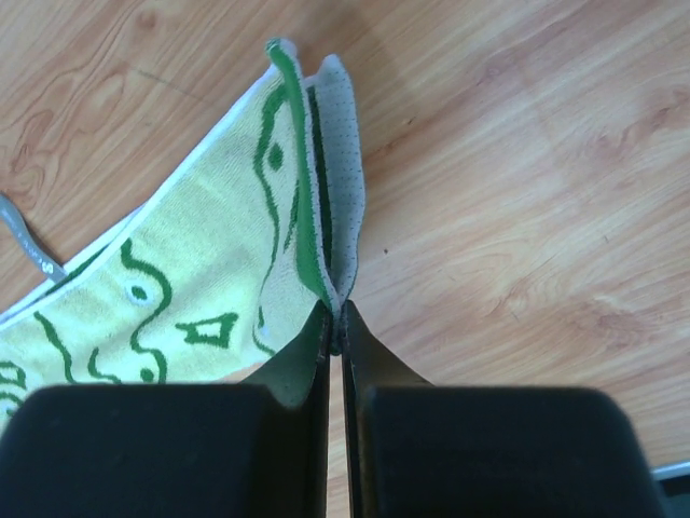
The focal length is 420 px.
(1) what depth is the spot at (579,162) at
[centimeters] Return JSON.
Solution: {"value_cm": 18.5}
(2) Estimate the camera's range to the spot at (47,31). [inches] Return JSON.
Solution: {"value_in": 8.0}
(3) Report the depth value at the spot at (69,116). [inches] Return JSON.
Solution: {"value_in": 8.8}
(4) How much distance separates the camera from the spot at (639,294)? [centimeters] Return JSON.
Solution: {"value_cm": 20.7}
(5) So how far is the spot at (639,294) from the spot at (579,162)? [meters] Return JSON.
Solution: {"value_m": 0.078}
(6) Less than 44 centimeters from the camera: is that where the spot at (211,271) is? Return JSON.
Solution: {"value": true}
